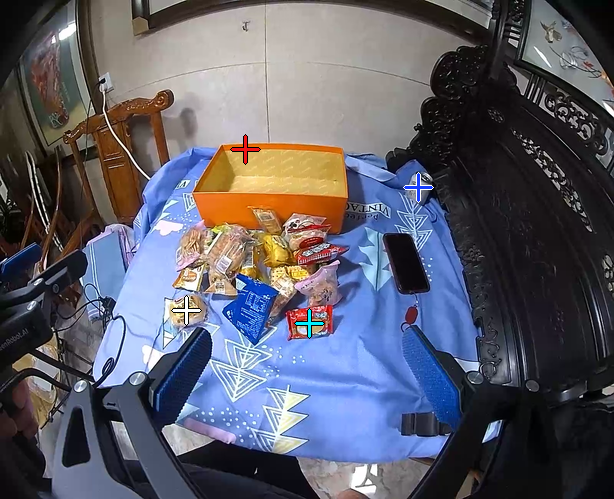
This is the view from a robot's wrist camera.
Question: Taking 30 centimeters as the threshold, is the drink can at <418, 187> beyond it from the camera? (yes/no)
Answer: yes

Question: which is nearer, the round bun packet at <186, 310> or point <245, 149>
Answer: the round bun packet at <186, 310>

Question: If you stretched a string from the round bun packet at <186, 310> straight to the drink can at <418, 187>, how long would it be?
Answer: around 63.5 centimeters

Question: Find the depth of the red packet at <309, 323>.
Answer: around 39.5 centimeters

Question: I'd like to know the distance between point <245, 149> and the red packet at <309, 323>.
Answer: around 48.8 centimeters

